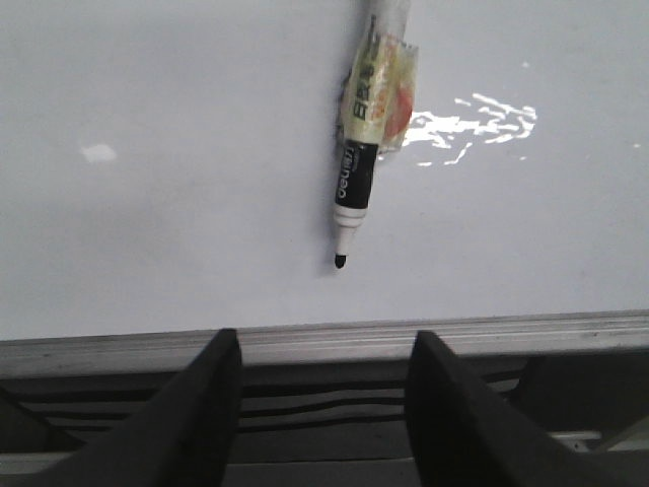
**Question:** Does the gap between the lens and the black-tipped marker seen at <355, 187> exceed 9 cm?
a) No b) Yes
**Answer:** b

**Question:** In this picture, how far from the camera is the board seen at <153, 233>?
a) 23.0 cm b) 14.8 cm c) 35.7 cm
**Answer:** a

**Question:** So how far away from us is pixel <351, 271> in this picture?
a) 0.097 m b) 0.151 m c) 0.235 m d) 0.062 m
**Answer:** c

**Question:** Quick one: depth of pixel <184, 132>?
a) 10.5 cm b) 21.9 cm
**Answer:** b

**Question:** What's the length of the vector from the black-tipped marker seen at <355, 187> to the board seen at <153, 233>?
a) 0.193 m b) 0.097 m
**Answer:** b

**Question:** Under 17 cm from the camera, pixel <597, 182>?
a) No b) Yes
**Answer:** a

